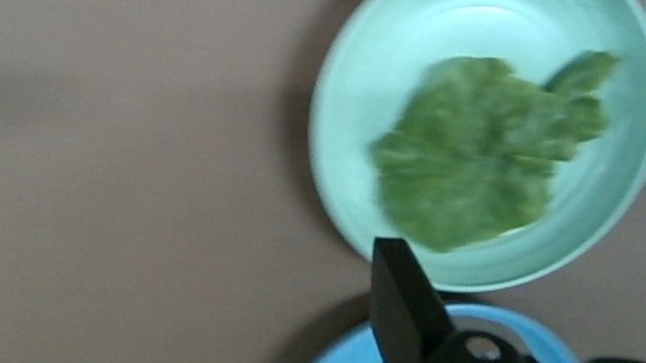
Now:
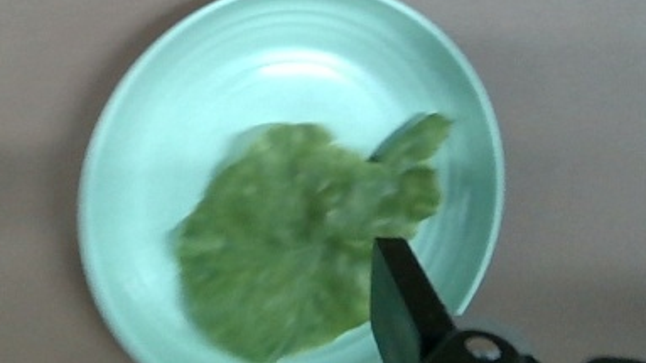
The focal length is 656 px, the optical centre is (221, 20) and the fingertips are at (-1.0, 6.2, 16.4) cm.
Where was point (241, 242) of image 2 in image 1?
[432, 154]
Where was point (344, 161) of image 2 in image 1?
[523, 90]
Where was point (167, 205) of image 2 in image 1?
[370, 122]
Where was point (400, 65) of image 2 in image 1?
[575, 8]
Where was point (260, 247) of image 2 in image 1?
[447, 159]
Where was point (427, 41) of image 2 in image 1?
out of view
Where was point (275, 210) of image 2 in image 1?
[462, 129]
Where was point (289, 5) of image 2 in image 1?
out of view
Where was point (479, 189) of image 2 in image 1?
[640, 115]
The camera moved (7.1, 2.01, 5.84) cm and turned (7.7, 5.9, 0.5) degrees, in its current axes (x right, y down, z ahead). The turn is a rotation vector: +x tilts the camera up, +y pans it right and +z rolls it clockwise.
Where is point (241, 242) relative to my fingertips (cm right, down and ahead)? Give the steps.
Same point in image 1: (432, 154)
Lens distortion: small
Corrected for the turn = (432, 154) rotated by (-7.7, -5.9, -0.5) degrees = (367, 242)
Shift in x = 367 - 241 = 126 px
Pixels from centre = 367 - 221 = 146 px
Depth = (focal length × move right - pixels from centre × move ahead) / shift = (656 × 7.1 - 146 × 5.84) / 126 = (4657.6 - 852.64) / 126 = 3804.96 / 126 = 30.2 cm
Right of the camera = (x - centre x) × depth / focal length = (241 - 221) × 30.2 / 656 = 0.9 cm
Down from the camera = (y - centre y) × depth / focal length = (242 - 20) × 30.2 / 656 = 10.2 cm
From the fingertips = (right, down, depth) - fingertips = (0.9, 10.2, 30.2) - (-1.0, 6.2, 16.4) = (1.9, 4.0, 13.8) cm
Would the fingertips close on that exact spot? no
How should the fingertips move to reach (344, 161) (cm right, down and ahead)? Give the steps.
Same point in image 1: (523, 90)
Lens distortion: small
Corrected for the turn = (523, 90) rotated by (-7.7, -5.9, -0.5) degrees = (451, 174)
Shift in x = 451 - 344 = 107 px
Pixels from centre = 451 - 221 = 230 px
Depth = (focal length × move right - pixels from centre × move ahead) / shift = (656 × 7.1 - 230 × 5.84) / 107 = (4657.6 - 1343.2) / 107 = 3314.4 / 107 = 31.0 cm
Right of the camera = (x - centre x) × depth / focal length = (344 - 221) × 31.0 / 656 = 5.8 cm
Down from the camera = (y - centre y) × depth / focal length = (161 - 20) × 31.0 / 656 = 6.7 cm
From the fingertips = (right, down, depth) - fingertips = (5.8, 6.7, 31.0) - (-1.0, 6.2, 16.4) = (6.8, 0.5, 14.6) cm
Would the fingertips close on that exact spot? no
